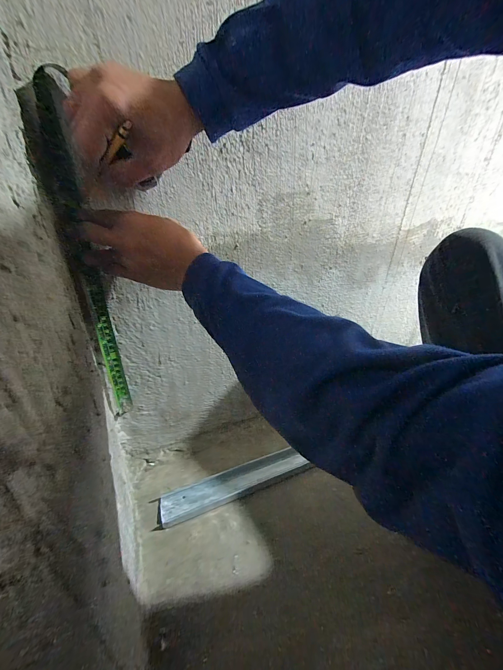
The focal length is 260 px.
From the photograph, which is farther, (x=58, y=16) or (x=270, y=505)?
(x=270, y=505)

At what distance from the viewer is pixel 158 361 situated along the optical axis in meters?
0.437

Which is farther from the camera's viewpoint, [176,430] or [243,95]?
[176,430]

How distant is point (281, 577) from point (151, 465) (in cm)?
28.7

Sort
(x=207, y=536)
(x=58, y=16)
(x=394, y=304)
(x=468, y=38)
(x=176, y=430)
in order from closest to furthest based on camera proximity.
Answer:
(x=468, y=38), (x=58, y=16), (x=207, y=536), (x=176, y=430), (x=394, y=304)

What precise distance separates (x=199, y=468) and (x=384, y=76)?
1.989 feet

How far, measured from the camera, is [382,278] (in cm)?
58.4

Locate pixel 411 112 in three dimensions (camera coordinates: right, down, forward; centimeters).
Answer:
(27.1, -37.7, 44.8)

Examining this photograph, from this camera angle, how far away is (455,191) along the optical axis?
567mm

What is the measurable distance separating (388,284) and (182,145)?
20.18 inches

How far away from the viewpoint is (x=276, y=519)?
0.441 metres

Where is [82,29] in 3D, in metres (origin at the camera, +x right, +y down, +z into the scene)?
(-0.167, -0.302, 0.261)

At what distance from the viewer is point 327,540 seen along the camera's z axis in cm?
41.5

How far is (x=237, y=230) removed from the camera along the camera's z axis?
40.4 centimetres

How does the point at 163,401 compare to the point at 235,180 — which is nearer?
the point at 235,180

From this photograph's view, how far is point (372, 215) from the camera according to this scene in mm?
501

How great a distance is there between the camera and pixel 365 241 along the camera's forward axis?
52.1 cm

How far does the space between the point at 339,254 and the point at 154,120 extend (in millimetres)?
373

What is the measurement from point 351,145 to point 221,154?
22.3 cm

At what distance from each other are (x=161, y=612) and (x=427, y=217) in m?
0.808

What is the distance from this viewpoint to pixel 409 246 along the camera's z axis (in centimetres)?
57.7

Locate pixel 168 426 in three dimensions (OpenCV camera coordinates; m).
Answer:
(-0.159, 0.173, 0.503)

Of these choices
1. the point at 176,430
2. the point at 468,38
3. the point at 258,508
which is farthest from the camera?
the point at 176,430
